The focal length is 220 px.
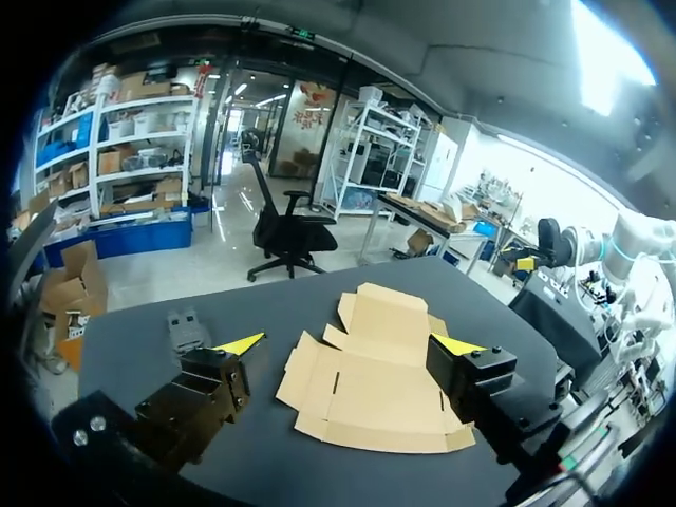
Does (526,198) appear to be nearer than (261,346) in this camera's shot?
No

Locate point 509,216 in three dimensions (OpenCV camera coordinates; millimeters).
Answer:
(3335, -934, 3621)

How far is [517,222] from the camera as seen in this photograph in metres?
3.485

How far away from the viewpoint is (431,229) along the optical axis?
58.29 inches

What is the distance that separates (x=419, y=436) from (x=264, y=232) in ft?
4.471

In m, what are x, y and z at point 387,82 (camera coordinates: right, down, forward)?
(0.723, -3.270, 3.049)

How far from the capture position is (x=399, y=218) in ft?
12.763

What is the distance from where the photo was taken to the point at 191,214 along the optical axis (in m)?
1.755

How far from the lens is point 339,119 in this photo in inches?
111.63

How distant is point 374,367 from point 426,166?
12.763ft

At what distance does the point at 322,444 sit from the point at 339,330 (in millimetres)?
232

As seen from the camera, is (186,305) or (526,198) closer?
(186,305)

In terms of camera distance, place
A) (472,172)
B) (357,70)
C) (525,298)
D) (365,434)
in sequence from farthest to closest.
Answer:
1. (472,172)
2. (357,70)
3. (525,298)
4. (365,434)

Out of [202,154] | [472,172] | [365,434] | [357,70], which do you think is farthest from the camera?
[472,172]

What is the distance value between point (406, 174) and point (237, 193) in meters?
2.817

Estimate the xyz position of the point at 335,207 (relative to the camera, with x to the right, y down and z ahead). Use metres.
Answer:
(-0.177, -0.783, 3.170)

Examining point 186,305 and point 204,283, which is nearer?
point 186,305

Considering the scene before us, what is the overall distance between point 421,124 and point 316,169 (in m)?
2.046

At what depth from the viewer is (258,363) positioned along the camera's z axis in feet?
0.306

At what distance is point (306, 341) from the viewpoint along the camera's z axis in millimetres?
356

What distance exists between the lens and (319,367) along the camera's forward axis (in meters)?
0.337

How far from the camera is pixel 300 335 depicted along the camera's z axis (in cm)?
38.8

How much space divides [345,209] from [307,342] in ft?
9.784
